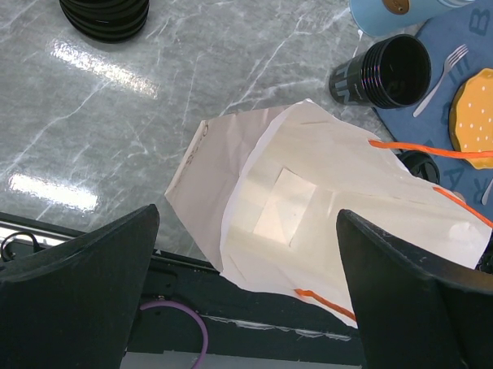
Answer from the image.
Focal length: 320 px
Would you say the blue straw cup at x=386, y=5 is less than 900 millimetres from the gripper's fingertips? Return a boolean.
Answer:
True
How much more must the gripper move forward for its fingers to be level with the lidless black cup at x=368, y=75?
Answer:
That'd be 27.2 centimetres.
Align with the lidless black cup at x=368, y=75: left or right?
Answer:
I'd say right.
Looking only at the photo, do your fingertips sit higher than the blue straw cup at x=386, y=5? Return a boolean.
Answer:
False.
